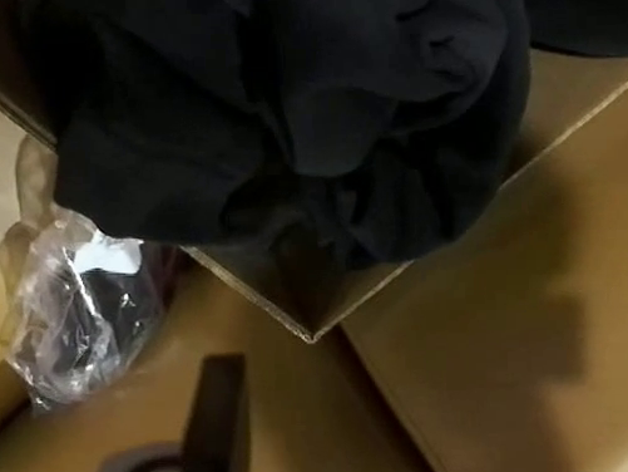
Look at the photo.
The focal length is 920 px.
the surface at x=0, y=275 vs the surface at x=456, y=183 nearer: The surface at x=456, y=183
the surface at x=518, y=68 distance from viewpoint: 527 mm
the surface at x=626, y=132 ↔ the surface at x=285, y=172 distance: 225 mm
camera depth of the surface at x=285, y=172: 586 mm
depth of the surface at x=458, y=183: 566 mm
